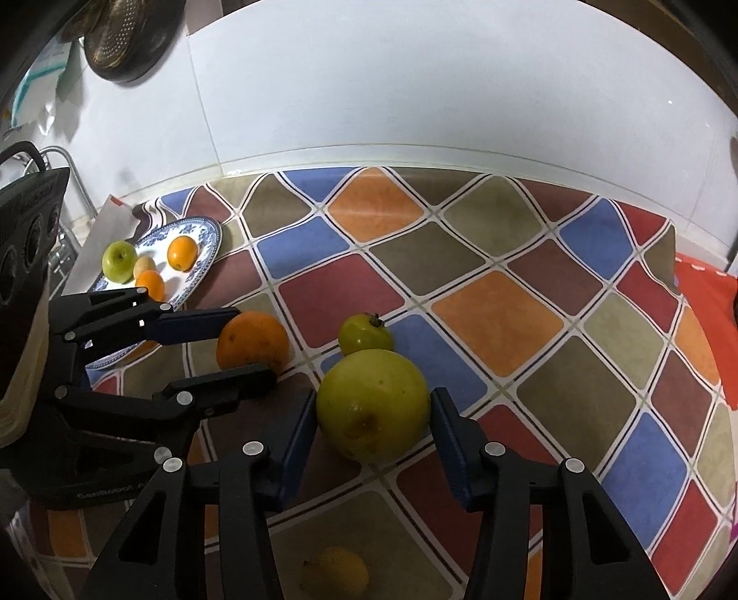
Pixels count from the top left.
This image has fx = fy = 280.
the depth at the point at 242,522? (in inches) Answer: around 1.9 inches
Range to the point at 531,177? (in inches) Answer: around 8.4 inches
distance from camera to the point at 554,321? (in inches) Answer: around 6.3 inches
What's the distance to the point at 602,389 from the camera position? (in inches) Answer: around 5.0 inches
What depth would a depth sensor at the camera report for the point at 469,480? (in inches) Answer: around 2.6 inches
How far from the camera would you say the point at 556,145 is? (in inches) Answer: around 7.2 inches
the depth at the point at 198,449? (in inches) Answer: around 4.9 inches
